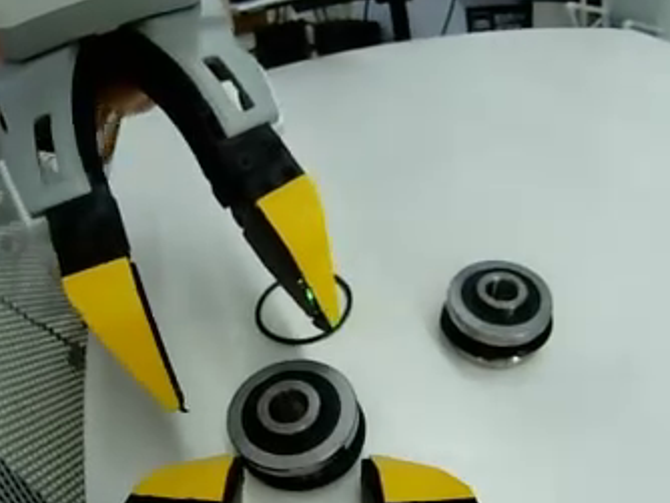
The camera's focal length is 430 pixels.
Is the camera more than 160 mm away from point (364, 95)?
A: No
B: Yes
B: Yes
Give an estimate of the distance between point (193, 443) and point (103, 249).
A: 79 mm
B: 161 mm
A: 79 mm
Camera distance of point (656, 367)?
A: 475 mm
B: 309 mm
C: 131 mm
D: 202 mm
C: 131 mm
Work out how far point (548, 31) is from the camera's viewpoint.
A: 621 mm
B: 334 mm
A: 621 mm
Find the depth of point (121, 405).
A: 84 mm
B: 26 mm
C: 47 mm
D: 150 mm
D: 150 mm
What's the distance between point (474, 359) and point (656, 367)?
A: 81 mm
B: 123 mm
A: 81 mm
Estimate depth: point (103, 249).
A: 105 mm
B: 204 mm
A: 105 mm
